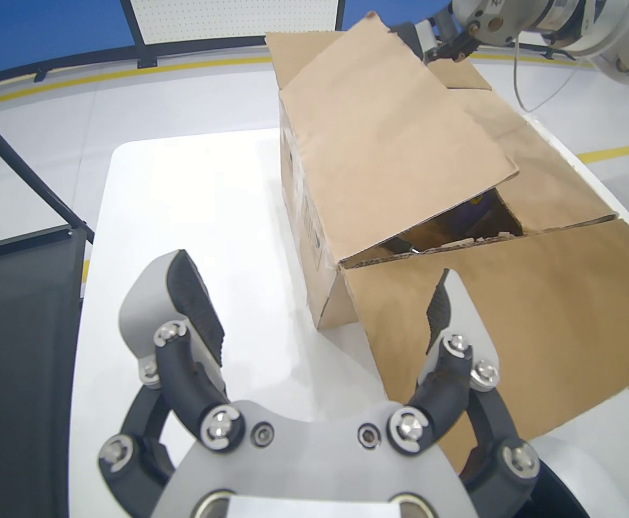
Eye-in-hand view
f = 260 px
What's the distance to the point at (x=426, y=231) from the camera position?
(A) 0.095 metres
(B) 0.047 metres
(C) 0.395 metres
(D) 0.194 metres
C
So how far away from us is the point at (x=295, y=239) in this picture?
(A) 0.558 metres
(B) 0.909 metres
(C) 1.479 metres
(D) 0.343 metres
D
Tell me which of the point at (x=569, y=476) and the point at (x=240, y=68) sits nearer to the lens.
(A) the point at (x=569, y=476)
(B) the point at (x=240, y=68)
A
